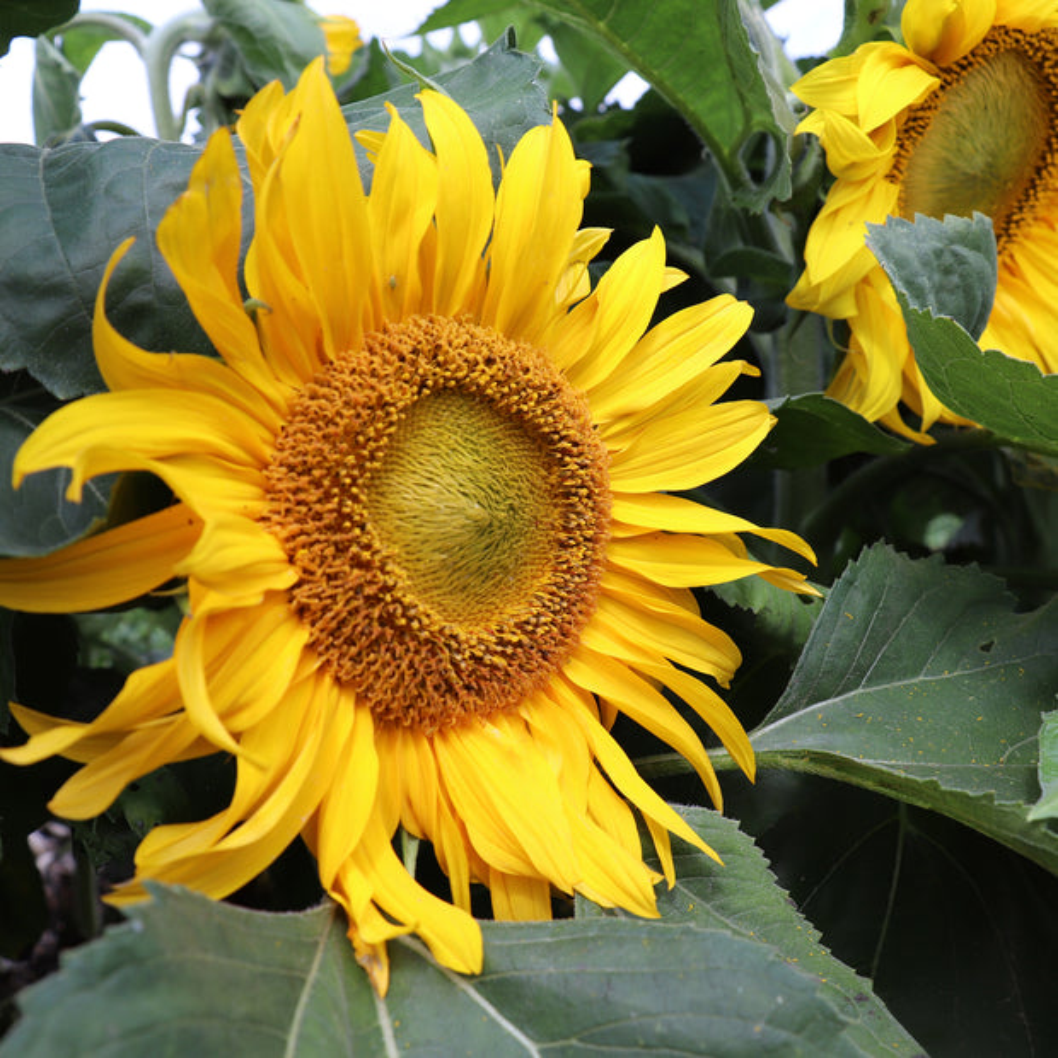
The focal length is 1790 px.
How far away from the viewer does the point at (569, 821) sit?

20.0 in

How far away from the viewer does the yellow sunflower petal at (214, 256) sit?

18.1 in

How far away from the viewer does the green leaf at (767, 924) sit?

20.5 in

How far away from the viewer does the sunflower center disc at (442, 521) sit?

20.2 in

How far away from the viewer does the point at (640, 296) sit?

21.5 in

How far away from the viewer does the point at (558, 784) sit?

20.4 in

